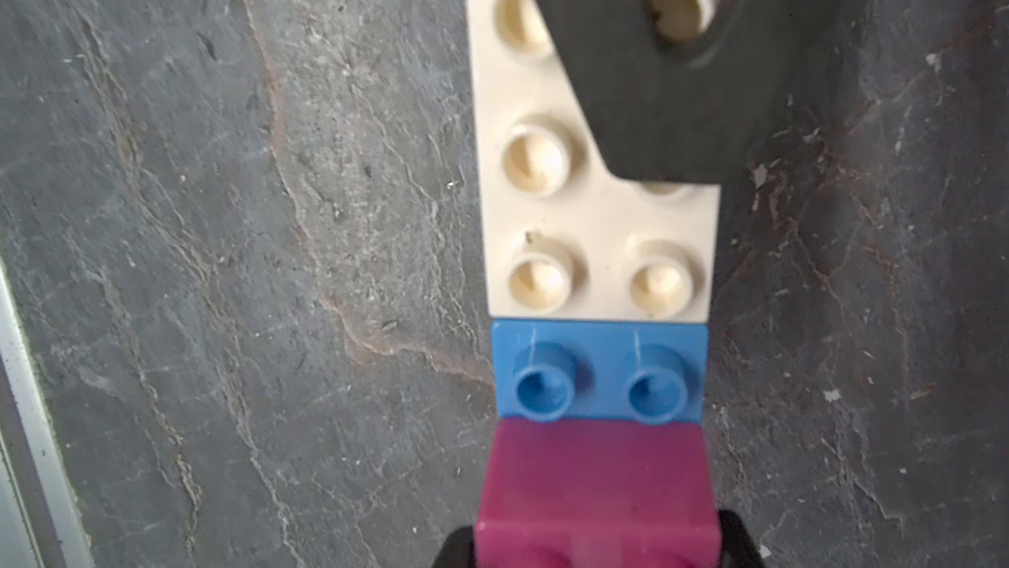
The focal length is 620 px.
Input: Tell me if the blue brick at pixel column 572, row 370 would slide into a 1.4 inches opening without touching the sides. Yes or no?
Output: Yes.
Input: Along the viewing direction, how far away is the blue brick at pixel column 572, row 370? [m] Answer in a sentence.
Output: The distance from the camera to the blue brick at pixel column 572, row 370 is 0.092 meters.
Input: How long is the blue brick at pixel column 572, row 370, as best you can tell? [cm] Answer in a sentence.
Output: The longest visible dimension of the blue brick at pixel column 572, row 370 is 3.2 centimeters.
